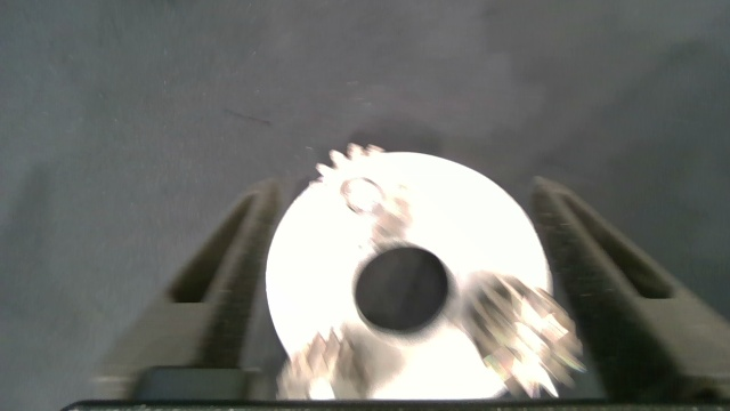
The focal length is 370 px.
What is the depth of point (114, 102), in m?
0.191
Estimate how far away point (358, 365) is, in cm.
18.3
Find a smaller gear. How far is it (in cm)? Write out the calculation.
Location: (321, 376)
Edges: (285, 365), (359, 365)
Span in pixels = 359 - 285 = 74 px
True span ≈ 3.5 cm
Depth = focal length × true span / span in pixels = 370 × 3.5 / 74 = 17.5 cm
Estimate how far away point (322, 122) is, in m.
0.186
